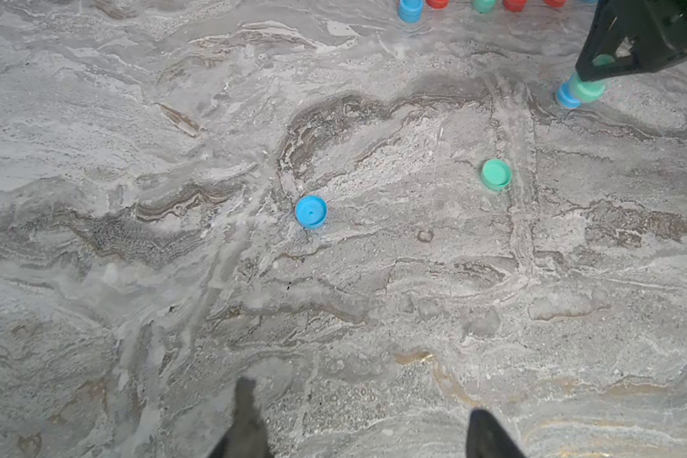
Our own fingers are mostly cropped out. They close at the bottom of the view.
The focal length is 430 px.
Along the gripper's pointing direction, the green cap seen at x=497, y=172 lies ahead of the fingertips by 29 centimetres.
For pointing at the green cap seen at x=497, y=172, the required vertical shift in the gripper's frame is down.
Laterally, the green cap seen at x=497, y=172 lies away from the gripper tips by 12 centimetres right.
